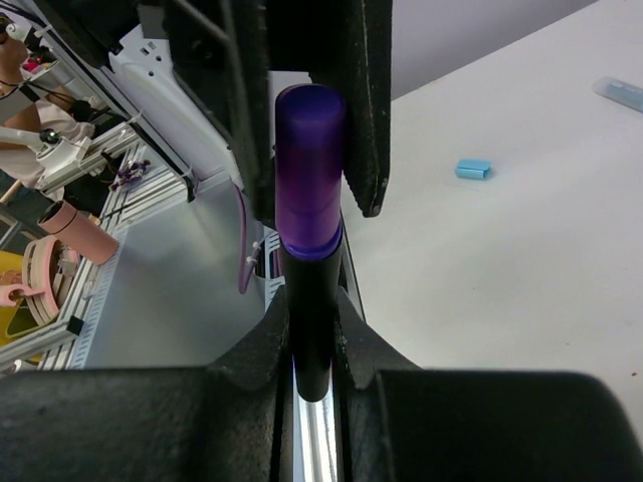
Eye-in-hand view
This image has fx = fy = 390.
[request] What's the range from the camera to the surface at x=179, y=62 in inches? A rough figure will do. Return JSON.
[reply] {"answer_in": 5}
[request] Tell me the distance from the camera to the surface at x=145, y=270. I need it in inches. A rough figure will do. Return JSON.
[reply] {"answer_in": 28}
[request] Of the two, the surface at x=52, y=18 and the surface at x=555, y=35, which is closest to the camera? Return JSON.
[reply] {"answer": "surface at x=52, y=18"}
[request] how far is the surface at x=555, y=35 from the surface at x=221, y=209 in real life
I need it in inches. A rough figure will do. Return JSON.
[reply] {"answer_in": 25}
